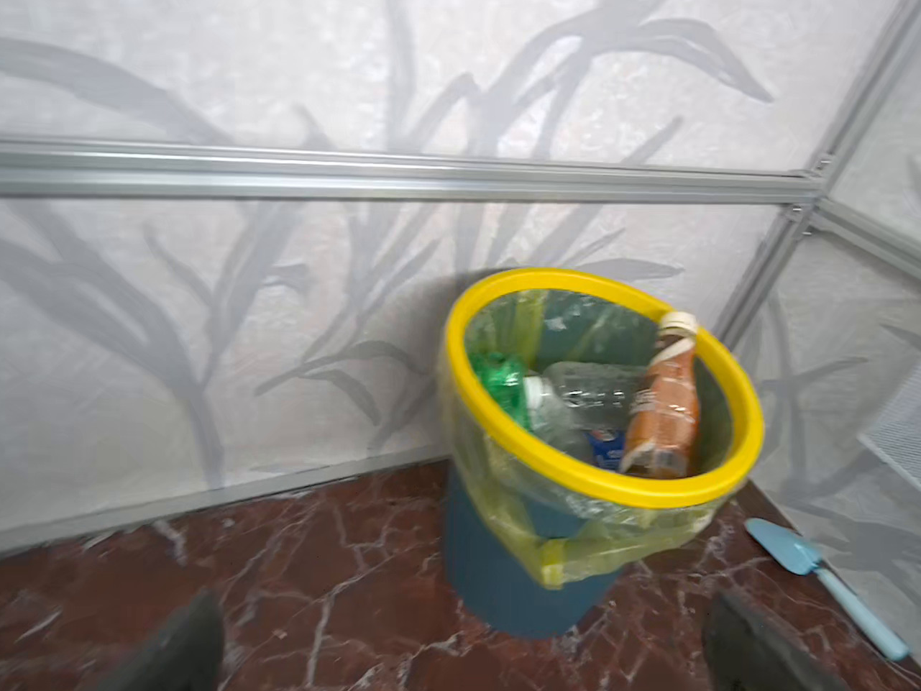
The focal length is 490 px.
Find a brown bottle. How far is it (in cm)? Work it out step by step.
Pixel: (659, 446)
Edge pixels: (638, 390), (698, 402)
Apparent size = sqrt((698 - 638)^2 + (402 - 390)^2) = 61 px
Real size: about 5.1 cm
Depth = focal length * real size / apparent size = 490 * 5.1 / 61 = 41.0 cm
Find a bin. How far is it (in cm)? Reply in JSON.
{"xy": [568, 506], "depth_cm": 32.6}
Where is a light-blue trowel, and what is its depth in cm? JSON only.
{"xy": [789, 548], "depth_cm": 65.7}
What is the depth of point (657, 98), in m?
0.535
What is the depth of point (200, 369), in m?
0.518
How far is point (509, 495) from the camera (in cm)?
38.8
